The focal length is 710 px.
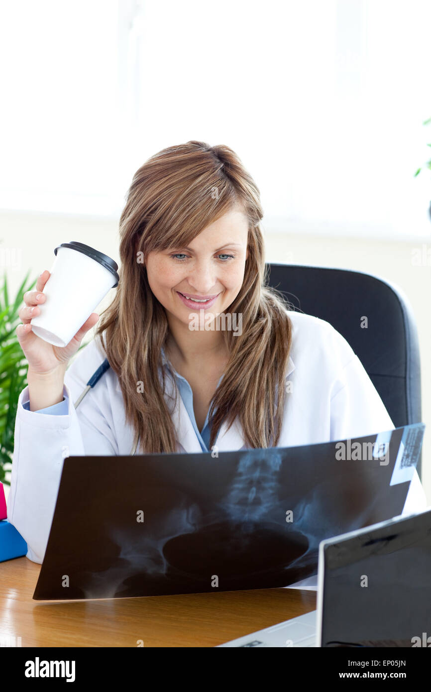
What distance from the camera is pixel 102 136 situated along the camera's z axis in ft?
9.32

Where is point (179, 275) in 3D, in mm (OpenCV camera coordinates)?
(-64, -126, 1270)

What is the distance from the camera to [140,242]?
1310 millimetres

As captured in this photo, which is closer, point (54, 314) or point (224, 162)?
point (54, 314)

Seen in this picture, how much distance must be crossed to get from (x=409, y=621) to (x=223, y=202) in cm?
79

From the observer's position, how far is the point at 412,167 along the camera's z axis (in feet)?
9.01

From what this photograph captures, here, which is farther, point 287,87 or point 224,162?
point 287,87

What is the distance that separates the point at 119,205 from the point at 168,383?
5.14 feet

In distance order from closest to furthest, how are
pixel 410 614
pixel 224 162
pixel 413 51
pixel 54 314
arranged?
pixel 410 614, pixel 54 314, pixel 224 162, pixel 413 51

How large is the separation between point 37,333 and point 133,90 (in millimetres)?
2057

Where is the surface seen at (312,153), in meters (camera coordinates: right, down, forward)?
(0.38, -0.75, 2.79)

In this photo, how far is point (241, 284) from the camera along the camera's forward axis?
1312mm

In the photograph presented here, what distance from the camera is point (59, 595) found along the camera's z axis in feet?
2.74

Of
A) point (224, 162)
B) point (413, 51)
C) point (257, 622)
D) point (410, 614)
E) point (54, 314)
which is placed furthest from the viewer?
point (413, 51)

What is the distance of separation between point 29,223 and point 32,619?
7.05 ft

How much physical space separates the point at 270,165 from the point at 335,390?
5.73ft

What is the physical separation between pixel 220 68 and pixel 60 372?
203cm

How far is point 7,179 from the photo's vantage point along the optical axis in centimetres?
278

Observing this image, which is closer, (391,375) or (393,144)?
(391,375)

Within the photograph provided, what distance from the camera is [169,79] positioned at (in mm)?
2830

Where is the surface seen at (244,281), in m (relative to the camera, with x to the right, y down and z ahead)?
(0.06, -0.13, 1.39)

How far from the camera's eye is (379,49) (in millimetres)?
2721

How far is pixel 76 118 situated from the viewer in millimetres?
2812
